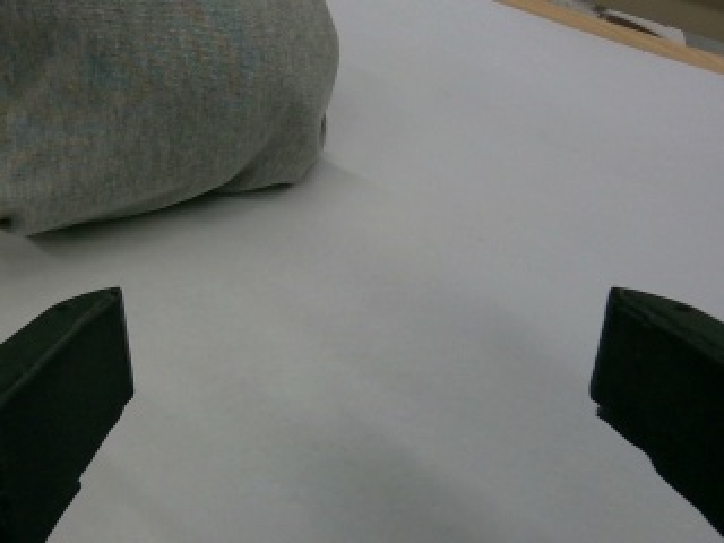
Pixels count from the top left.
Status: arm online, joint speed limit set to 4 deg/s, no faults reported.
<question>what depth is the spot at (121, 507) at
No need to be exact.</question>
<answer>Roughly 12 cm from the viewpoint.</answer>
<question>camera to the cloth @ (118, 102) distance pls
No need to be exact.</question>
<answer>About 14 cm from the camera.</answer>
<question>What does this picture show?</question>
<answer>It shows a robot gripper's view of a white surface with a bundle of grey fabric on it.</answer>
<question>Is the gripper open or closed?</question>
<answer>The gripper is open.</answer>
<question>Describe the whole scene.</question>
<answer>A bundled piece of grey fabric rests on a plain white surface at the upper left. Two dark gripper fingers come in from the lower left and lower right, with empty surface between them. A light wooden edge crosses the top right corner, with some unclear items beyond it.</answer>
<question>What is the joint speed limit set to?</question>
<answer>4 deg/s</answer>
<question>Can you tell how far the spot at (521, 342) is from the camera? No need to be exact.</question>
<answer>Close to 17 cm.</answer>
